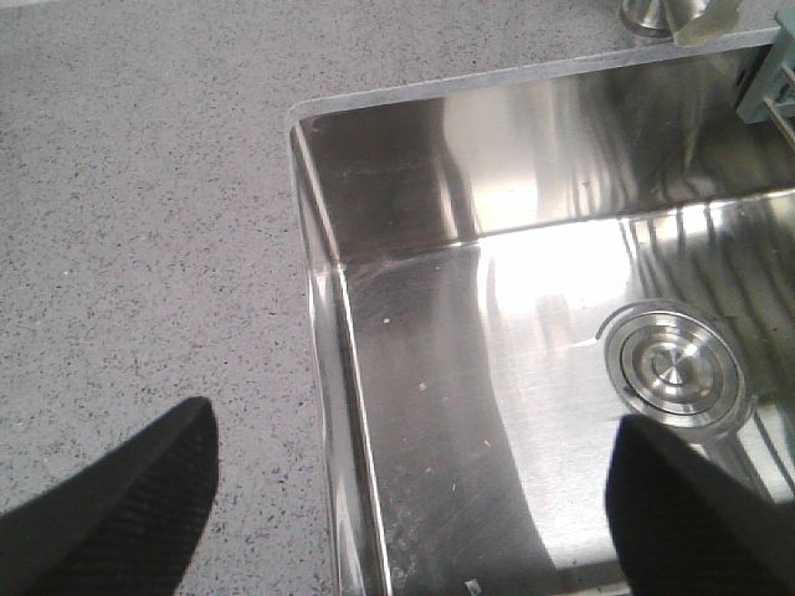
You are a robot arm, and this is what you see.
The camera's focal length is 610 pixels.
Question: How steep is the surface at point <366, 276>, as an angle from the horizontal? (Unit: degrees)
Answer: 4

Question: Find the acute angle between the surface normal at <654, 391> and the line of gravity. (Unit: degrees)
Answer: 1

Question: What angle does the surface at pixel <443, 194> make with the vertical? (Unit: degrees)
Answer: 3

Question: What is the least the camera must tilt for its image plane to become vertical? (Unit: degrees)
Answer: 61

